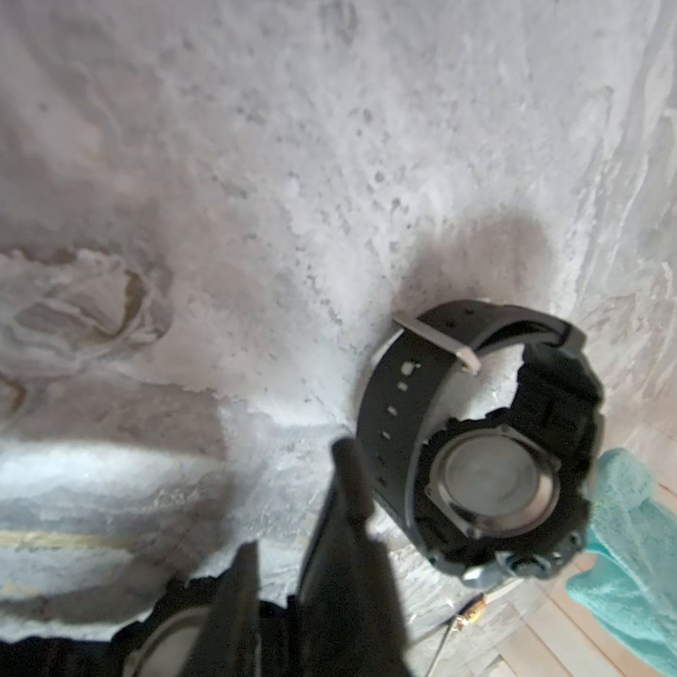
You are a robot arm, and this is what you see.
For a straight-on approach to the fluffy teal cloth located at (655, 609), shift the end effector 20.6 cm to the right and 14.5 cm down.
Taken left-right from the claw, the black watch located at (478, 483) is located 5.9 cm to the right.
